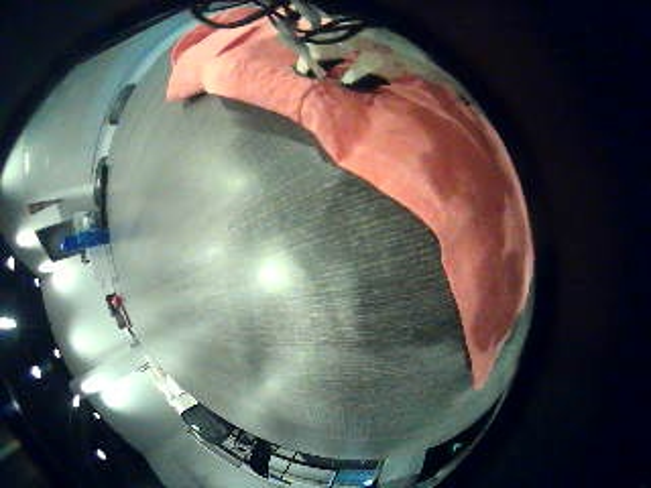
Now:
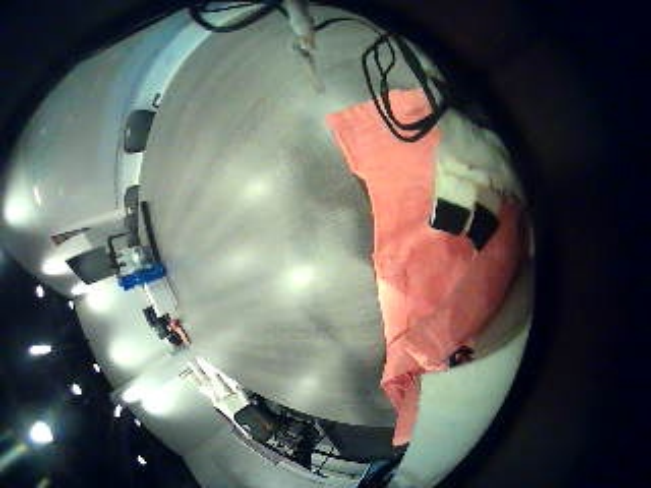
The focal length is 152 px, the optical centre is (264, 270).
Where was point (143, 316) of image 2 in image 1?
[104, 302]
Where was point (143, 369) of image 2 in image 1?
[102, 359]
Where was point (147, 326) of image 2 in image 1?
[107, 314]
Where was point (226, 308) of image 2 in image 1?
[132, 263]
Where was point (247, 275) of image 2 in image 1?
[139, 206]
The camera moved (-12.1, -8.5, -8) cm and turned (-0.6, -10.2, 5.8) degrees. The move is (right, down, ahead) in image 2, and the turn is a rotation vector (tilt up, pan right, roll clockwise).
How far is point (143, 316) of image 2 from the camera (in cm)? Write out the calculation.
In image 1: (104, 302)
Lens distortion: too large to triangulate
Depth by eye ≈ 377.3 cm
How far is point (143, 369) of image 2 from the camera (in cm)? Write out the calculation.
In image 1: (102, 359)
Lens distortion: too large to triangulate
Depth by eye ≈ 309.0 cm
